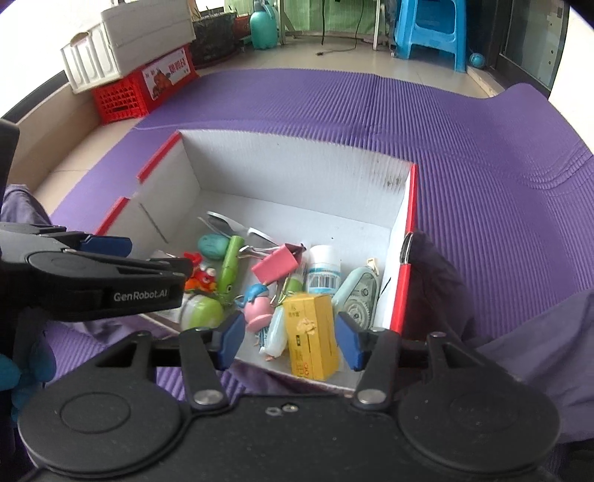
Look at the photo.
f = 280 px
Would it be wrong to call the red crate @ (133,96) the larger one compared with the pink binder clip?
No
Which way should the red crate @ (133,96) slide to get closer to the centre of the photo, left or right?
Right
